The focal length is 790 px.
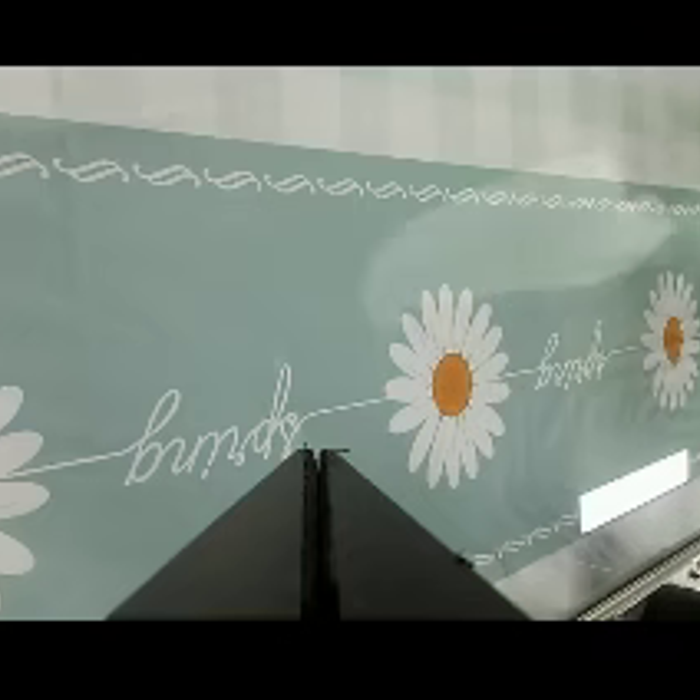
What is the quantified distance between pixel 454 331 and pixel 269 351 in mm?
141

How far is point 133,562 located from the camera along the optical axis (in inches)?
12.88

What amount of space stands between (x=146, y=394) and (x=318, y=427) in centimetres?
9.9

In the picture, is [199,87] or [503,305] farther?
[503,305]

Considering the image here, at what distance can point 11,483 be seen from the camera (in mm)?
292

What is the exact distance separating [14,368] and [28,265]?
39mm

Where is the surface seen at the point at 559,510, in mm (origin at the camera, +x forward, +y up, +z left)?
(558, -112, -146)

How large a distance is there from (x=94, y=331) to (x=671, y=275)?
1.740 ft

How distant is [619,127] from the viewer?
0.62m

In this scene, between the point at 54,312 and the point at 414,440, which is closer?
the point at 54,312

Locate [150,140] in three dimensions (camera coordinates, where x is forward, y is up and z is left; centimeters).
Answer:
(33.4, 8.9, 8.4)

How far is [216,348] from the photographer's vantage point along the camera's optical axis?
0.36 metres

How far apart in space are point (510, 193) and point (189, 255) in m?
0.25

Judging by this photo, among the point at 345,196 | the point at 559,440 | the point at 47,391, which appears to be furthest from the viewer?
the point at 559,440

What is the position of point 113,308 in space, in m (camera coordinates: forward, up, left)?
(0.322, 0.017, 0.096)

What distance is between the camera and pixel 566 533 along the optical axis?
56.4 cm

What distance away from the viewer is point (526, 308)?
53.1 centimetres

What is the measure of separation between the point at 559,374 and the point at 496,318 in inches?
3.28

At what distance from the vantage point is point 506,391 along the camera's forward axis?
51.5cm

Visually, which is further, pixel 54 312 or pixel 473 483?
pixel 473 483

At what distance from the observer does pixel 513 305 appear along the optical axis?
519 millimetres

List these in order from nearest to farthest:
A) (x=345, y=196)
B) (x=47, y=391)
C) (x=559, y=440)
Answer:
(x=47, y=391) < (x=345, y=196) < (x=559, y=440)

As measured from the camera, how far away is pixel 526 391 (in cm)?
53.1
